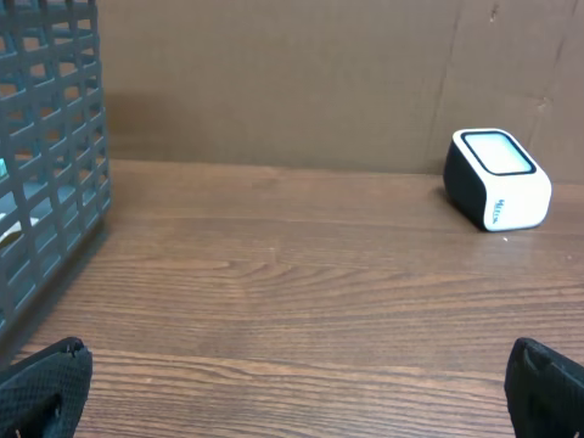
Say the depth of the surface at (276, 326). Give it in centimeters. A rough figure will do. The surface at (276, 326) sits about 33 cm away.
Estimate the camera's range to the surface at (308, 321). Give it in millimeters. The camera is 337 mm from the surface at (308, 321).
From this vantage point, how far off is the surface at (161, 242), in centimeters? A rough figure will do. 43 cm.
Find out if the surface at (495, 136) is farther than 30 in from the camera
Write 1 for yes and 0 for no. 0
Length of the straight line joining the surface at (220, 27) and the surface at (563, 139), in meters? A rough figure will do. Straight line: 0.53 m.
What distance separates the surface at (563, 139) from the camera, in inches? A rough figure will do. It's 23 in away.
